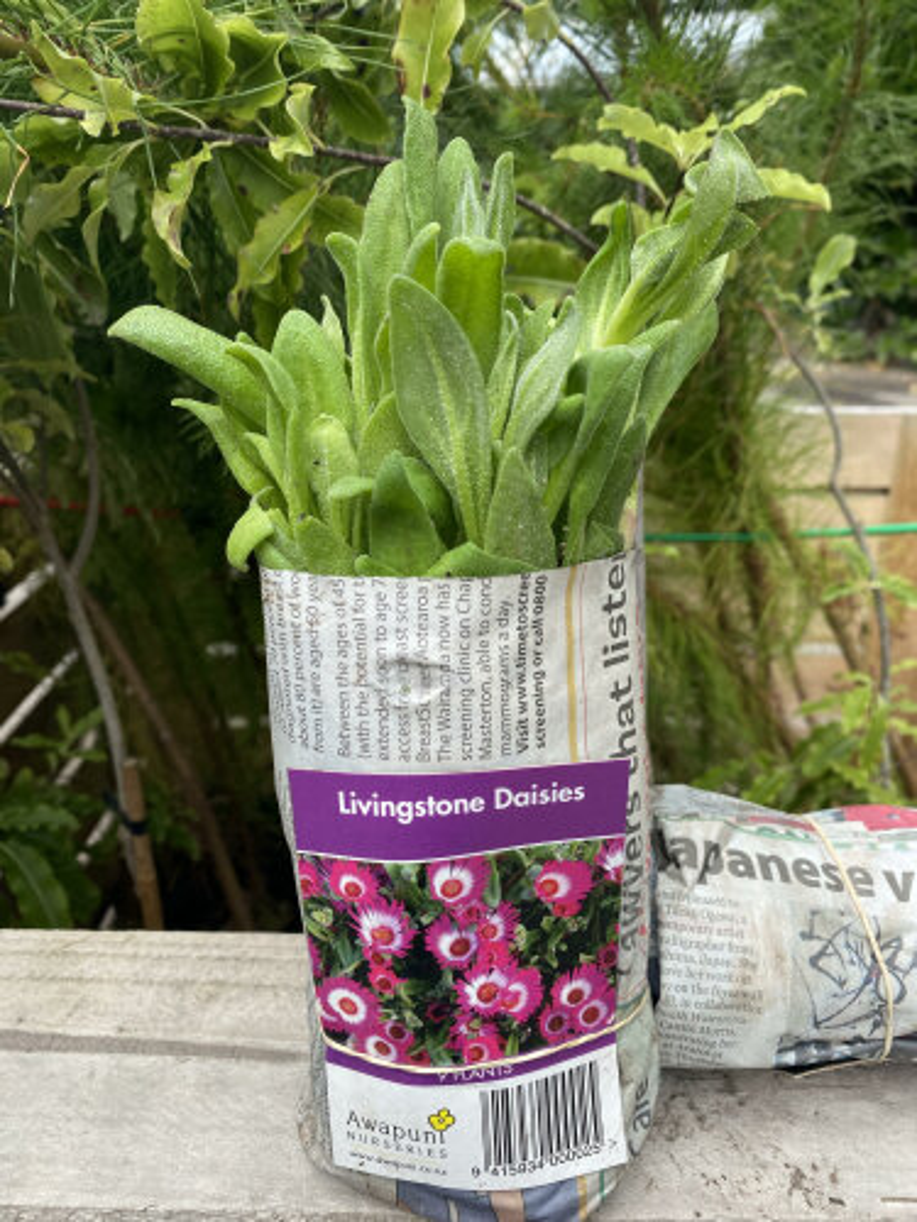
Operator: Planning a pinch grasp: is the green leaf @ x=441, y=399 narrower than the 40 mm finger gap?
Robot: yes
Operator: how long is the barcode number @ x=541, y=1120
I need it in mm. A rough figure will do. Number only.
Robot: 29
Operator: how long is the green leaf @ x=441, y=399
I need it in mm. A rough figure will do. Number only.
Robot: 58
Operator: Work out how long the purple label band @ x=456, y=810 is. I need it in mm. A rough figure will do. Number only.
Robot: 74
